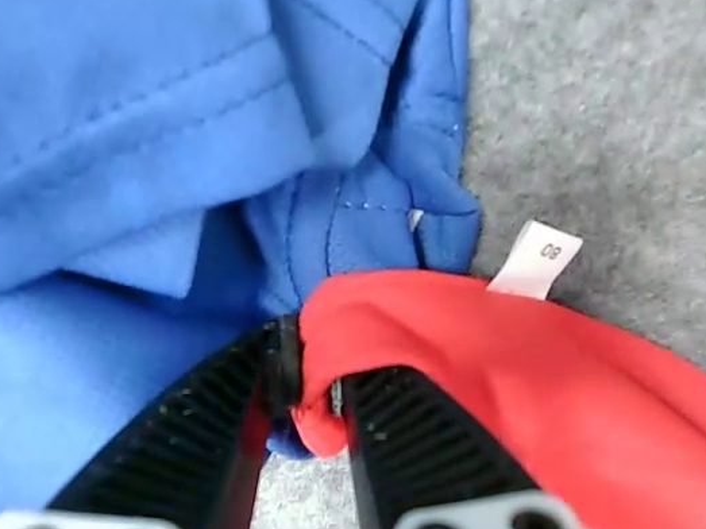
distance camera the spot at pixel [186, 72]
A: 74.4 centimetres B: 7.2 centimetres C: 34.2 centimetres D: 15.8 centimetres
B: 7.2 centimetres
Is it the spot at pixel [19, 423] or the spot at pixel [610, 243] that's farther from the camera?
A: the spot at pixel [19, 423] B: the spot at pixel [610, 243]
B: the spot at pixel [610, 243]
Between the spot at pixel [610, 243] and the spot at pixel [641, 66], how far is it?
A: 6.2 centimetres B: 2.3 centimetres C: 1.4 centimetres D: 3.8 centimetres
D: 3.8 centimetres
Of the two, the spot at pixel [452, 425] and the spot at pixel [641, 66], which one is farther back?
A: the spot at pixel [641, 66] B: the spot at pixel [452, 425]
A: the spot at pixel [641, 66]
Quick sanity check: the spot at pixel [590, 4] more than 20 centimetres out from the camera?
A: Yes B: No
B: No
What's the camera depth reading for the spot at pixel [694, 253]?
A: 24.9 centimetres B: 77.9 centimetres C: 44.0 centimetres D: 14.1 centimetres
D: 14.1 centimetres
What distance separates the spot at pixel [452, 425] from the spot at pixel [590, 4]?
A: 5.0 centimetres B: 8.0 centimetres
B: 8.0 centimetres
